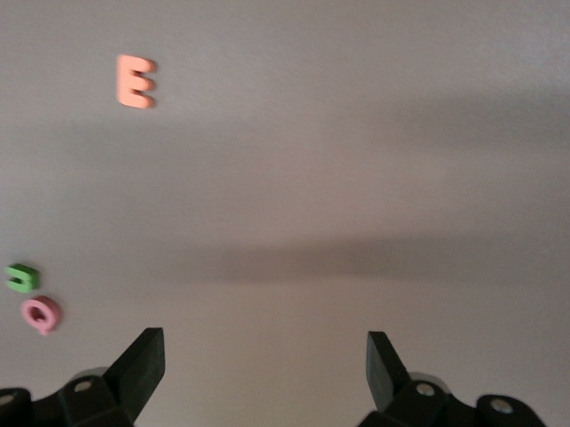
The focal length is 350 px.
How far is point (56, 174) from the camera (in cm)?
27.0
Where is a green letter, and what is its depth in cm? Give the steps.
Position in the image: (21, 277)
Endpoints: (22, 264), (22, 293)
Size in the image = 293 − 264 = 29 px
True size ≈ 2.7 cm
Depth = focal length × true size / size in the image = 350 × 2.7 / 29 = 32.6 cm
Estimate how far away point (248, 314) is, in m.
0.28
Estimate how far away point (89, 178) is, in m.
0.27
